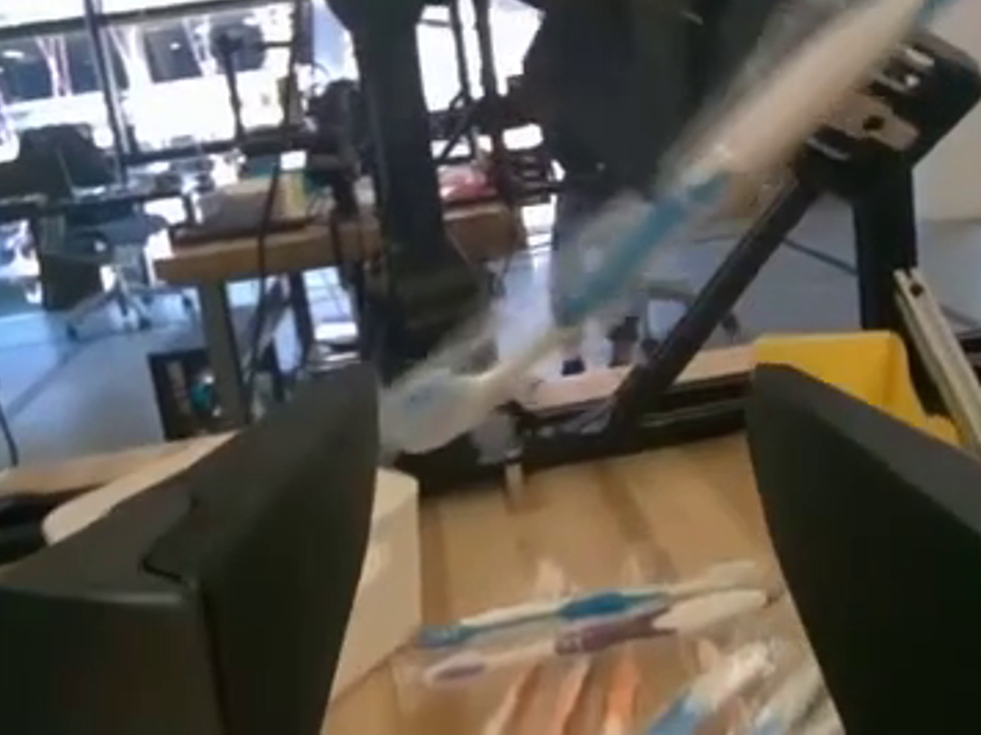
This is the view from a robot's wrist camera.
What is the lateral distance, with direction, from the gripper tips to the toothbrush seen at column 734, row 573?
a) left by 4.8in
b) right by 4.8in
b
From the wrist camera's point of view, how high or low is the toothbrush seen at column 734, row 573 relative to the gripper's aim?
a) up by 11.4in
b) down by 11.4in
b
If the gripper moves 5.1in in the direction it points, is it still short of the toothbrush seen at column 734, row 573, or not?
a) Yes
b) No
a
